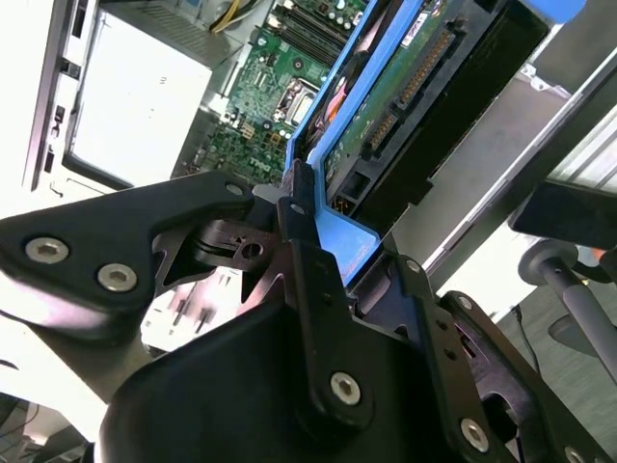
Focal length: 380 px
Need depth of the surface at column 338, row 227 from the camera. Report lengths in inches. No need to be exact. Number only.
5
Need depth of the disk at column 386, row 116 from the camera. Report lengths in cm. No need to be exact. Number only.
12
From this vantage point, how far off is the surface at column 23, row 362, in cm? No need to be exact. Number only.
7
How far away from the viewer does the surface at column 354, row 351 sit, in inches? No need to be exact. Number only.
3
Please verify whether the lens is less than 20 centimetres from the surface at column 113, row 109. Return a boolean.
False
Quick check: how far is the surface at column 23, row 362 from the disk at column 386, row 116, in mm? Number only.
113
